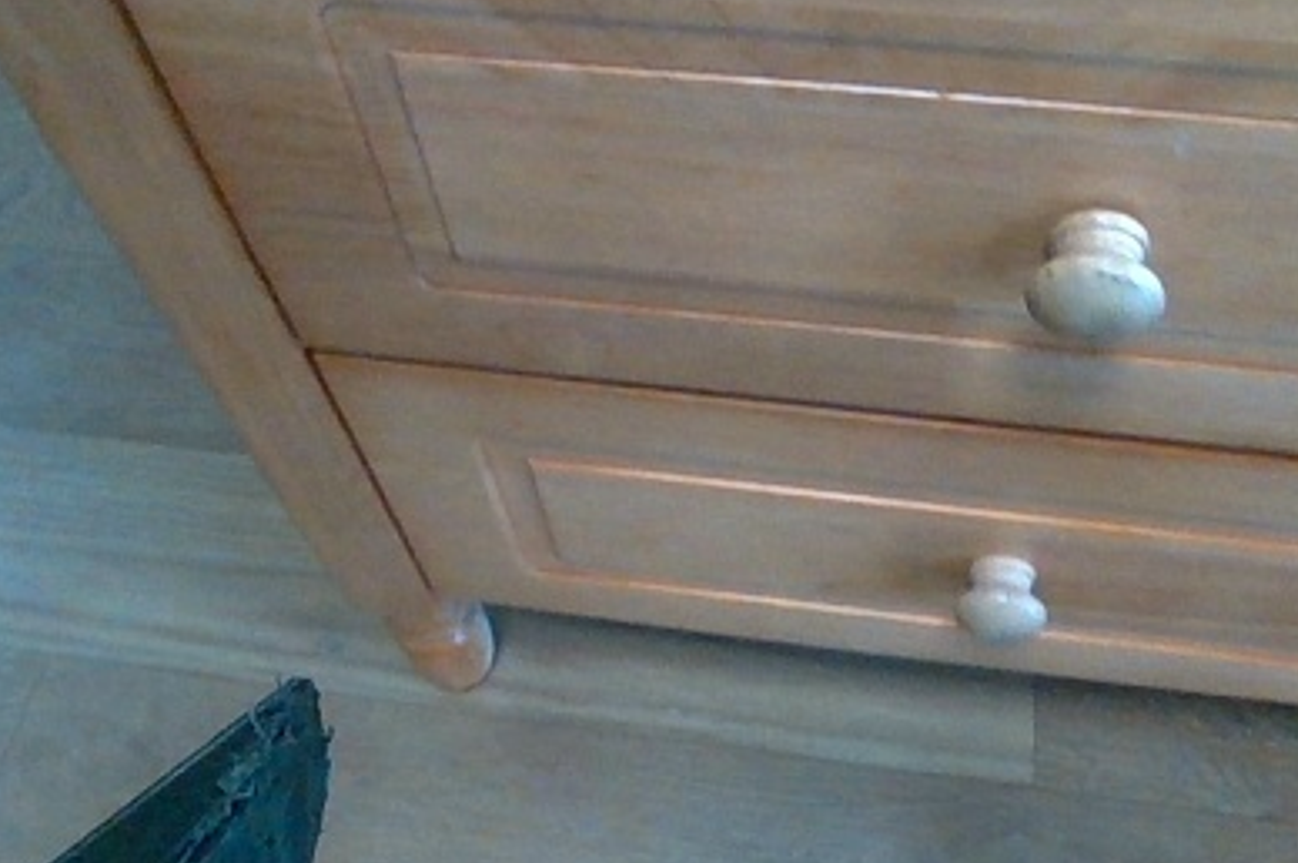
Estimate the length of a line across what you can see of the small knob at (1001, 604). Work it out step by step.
Physical size: about 2.5 cm
Endpoints: (1001, 553), (1001, 643)
Size in pixels = 643 - 553 = 90 px
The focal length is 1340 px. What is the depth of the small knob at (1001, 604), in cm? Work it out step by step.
Distance = focal length * physical size / size in pixels = 1340 * 2.5 / 90 = 37.2 cm
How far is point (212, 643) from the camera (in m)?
0.57
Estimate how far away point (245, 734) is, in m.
0.09
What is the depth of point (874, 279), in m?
0.28
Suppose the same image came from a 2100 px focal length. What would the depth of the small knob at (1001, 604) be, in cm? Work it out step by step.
Distance = focal length * physical size / size in pixels = 2100 * 2.5 / 90 = 58.3 cm
